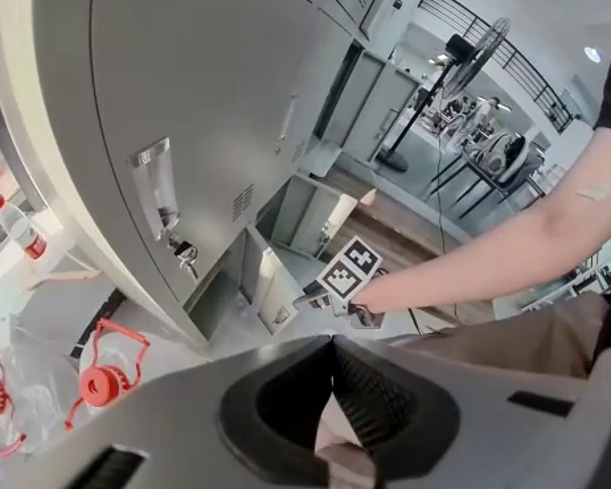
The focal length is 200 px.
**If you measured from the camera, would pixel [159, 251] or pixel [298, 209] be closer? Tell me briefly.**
Looks like pixel [159, 251].

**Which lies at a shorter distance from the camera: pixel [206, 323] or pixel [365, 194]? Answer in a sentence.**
That would be pixel [206, 323].

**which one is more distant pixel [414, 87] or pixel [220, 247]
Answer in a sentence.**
Pixel [414, 87] is further.

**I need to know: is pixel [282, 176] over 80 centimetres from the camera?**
No.

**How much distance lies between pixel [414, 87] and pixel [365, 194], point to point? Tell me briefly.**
Approximately 75.6 centimetres.

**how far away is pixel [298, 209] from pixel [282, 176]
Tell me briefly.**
Somewhere around 26.3 centimetres.

